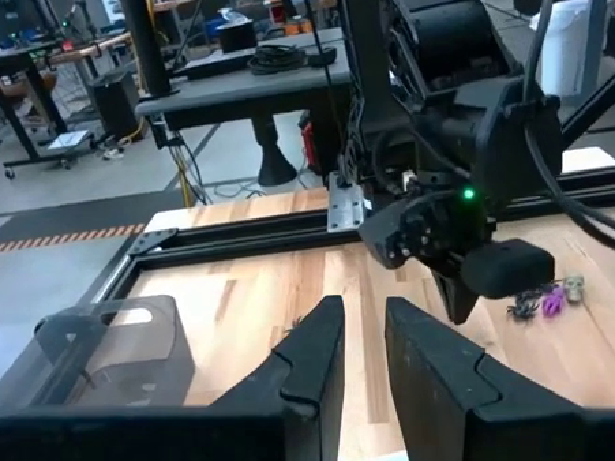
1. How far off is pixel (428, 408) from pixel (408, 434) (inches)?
0.6 inches
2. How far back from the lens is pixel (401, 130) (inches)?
20.6 inches
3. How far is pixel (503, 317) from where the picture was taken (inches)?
17.2 inches
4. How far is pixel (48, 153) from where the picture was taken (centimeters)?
402.8 centimeters
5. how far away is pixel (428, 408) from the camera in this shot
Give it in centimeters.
7.3 centimeters
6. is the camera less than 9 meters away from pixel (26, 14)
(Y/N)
Y
